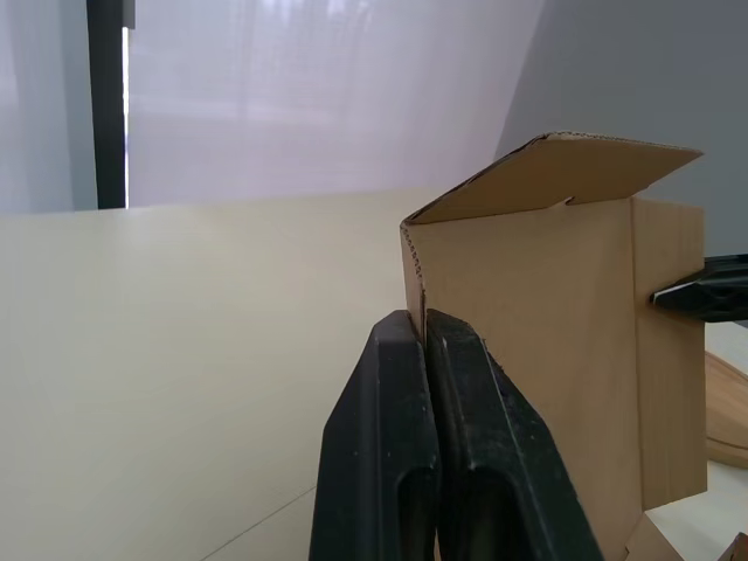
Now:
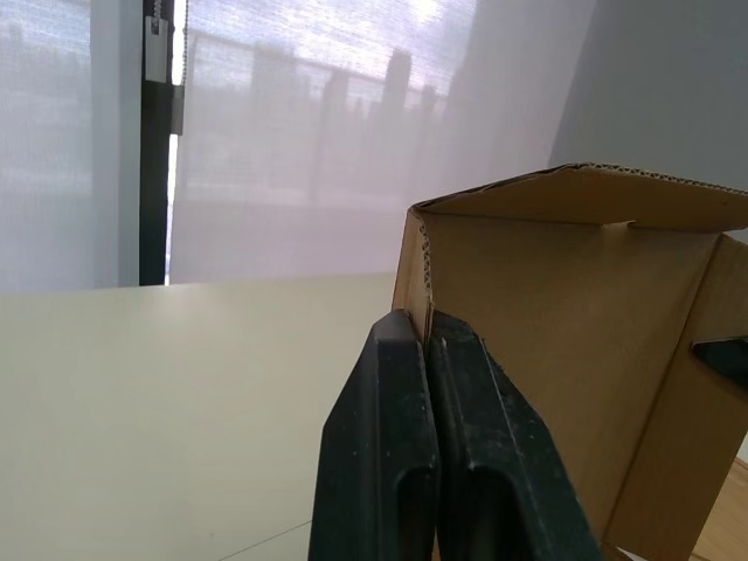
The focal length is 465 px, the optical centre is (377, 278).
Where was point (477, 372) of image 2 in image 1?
on the gripper
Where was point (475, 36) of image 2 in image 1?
out of view
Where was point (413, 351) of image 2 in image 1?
on the gripper
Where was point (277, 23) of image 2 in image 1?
out of view
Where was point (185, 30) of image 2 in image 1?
out of view
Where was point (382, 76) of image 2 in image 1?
out of view
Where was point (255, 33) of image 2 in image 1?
out of view
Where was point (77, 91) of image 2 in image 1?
out of view
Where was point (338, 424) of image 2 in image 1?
on the gripper
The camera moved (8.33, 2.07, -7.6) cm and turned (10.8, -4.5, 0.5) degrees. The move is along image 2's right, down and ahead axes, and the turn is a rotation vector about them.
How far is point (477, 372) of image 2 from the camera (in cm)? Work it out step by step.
In image 1: it moves with the camera, so can't triangulate
Depth by eye: about 7.0 cm
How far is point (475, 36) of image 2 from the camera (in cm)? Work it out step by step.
In image 1: out of view, so can't triangulate
Depth by eye: about 86.4 cm
